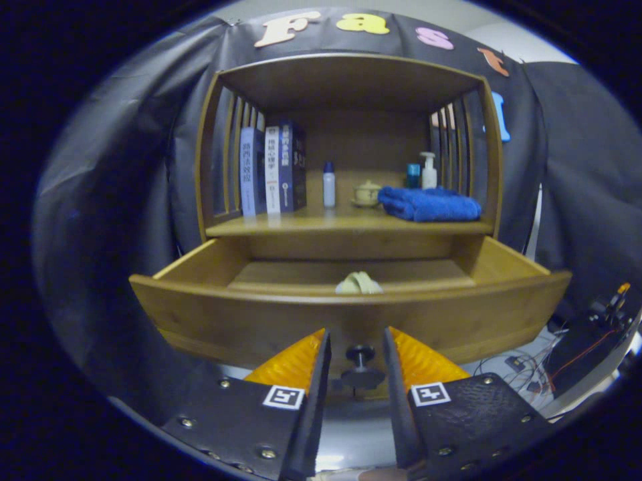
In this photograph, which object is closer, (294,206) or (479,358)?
(479,358)

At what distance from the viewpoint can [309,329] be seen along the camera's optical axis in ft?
0.53

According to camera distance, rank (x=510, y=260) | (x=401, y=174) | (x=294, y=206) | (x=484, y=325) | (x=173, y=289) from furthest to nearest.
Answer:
(x=401, y=174), (x=294, y=206), (x=510, y=260), (x=173, y=289), (x=484, y=325)

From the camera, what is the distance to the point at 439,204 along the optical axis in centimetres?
33.9

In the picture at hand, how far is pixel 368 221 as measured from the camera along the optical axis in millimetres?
383

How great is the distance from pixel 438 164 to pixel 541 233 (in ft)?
2.51

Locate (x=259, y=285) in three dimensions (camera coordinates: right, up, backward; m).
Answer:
(-0.116, -0.093, -0.387)

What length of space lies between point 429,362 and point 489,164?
411mm

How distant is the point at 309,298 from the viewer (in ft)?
0.51

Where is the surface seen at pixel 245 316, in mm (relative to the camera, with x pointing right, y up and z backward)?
(-65, -71, -166)

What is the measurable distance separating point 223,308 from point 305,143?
1.965 ft

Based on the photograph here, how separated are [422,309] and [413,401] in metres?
0.10

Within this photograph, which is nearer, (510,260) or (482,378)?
(482,378)

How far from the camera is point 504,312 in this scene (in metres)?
0.14

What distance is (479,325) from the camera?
0.15 m

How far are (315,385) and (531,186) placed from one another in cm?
110.8

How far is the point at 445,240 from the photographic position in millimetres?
450

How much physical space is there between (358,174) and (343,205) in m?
0.13

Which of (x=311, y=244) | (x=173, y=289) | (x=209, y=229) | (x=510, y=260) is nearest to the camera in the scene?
(x=173, y=289)

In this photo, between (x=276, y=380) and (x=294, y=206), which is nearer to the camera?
(x=276, y=380)

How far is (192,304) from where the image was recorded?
17.3 cm

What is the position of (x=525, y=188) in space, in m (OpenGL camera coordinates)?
(0.858, 0.278, -0.606)

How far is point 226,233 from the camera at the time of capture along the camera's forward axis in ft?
1.19
